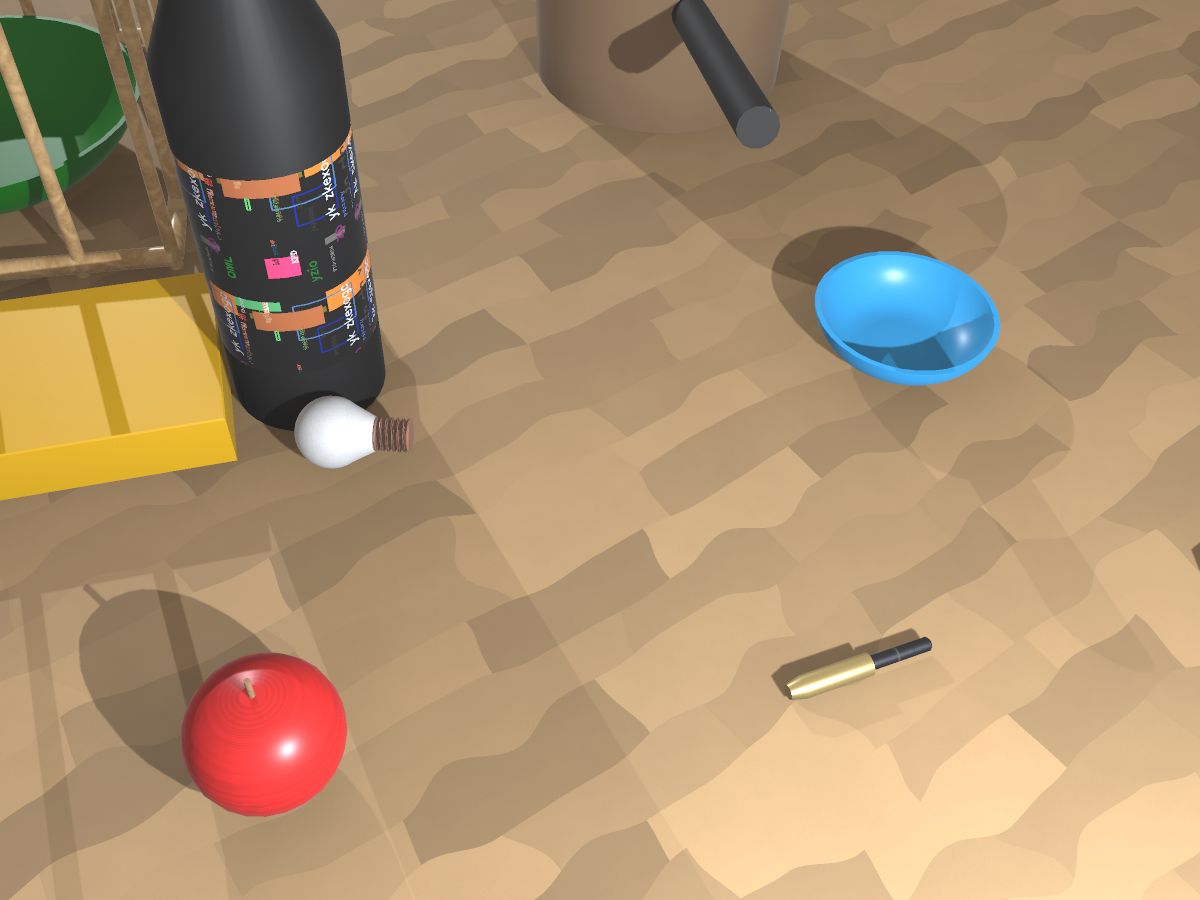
Please report the distance between the lens and the bulb seen at (347, 432). (Unit: centimetres)
The camera is 56.5 cm from the bulb seen at (347, 432).

Is the plug seen at (851, 670) more distant from the camera than 110 cm? Reply YES or NO.
NO

Guess how far the bowl seen at (906, 317) is from the lens. (Unit: centimetres)
Approximately 66.7 cm.

